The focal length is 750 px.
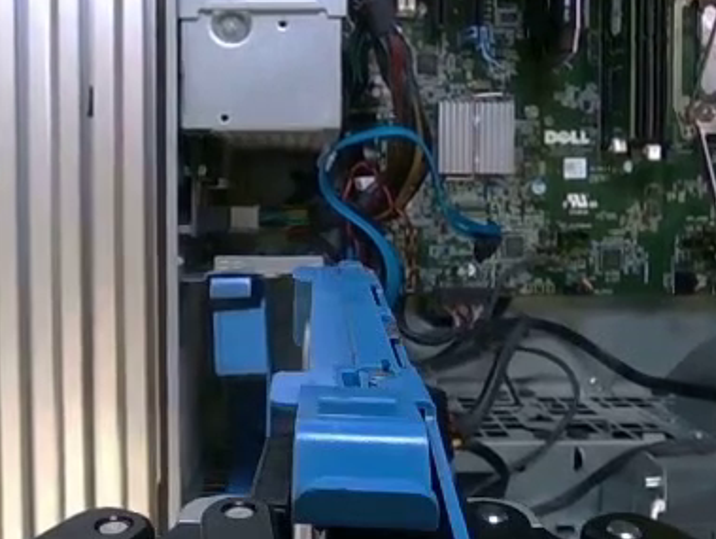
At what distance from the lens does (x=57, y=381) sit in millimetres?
449

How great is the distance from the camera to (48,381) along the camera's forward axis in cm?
44.7

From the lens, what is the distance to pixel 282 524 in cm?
11.6

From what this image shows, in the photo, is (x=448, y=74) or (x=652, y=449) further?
(x=448, y=74)

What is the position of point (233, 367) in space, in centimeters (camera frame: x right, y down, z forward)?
(-5.1, 4.0, 30.3)

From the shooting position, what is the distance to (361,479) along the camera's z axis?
110mm

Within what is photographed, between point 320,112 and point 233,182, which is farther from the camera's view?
point 233,182

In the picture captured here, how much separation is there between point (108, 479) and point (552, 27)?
14.32 inches

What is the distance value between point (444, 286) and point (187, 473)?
0.18 meters

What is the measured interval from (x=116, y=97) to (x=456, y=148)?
0.676 feet

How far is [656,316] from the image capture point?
18.80 inches

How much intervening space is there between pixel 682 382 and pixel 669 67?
180 mm

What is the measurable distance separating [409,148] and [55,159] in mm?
218

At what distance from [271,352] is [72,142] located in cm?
21.7

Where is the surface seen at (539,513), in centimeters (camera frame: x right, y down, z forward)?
(8.6, 11.7, 37.4)

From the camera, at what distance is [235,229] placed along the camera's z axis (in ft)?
1.14

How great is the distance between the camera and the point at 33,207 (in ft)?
1.44

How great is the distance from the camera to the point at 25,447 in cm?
44.8

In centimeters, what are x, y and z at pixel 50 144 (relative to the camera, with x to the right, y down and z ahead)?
(-18.8, -7.6, 43.7)

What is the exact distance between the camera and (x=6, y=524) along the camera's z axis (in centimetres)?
45.0

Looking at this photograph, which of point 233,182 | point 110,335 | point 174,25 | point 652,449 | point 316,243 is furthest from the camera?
point 110,335

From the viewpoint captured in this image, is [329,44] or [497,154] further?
[497,154]

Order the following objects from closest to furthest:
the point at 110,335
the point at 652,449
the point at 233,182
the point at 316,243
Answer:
the point at 652,449
the point at 316,243
the point at 233,182
the point at 110,335
